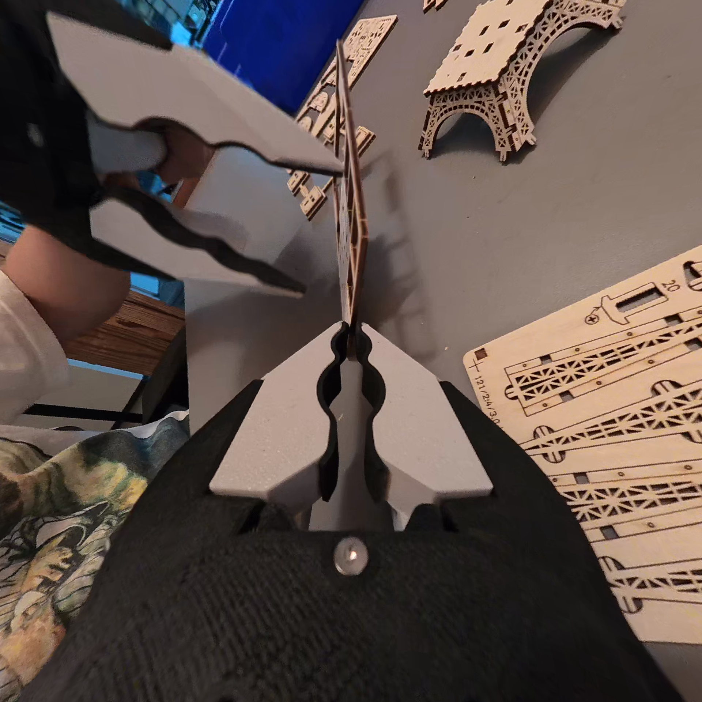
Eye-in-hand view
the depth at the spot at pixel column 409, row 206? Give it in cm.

about 18.3 centimetres

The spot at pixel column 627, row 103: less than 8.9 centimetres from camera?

no

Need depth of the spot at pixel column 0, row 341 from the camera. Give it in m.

about 0.280 metres

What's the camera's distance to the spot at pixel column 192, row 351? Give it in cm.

about 35.9 centimetres

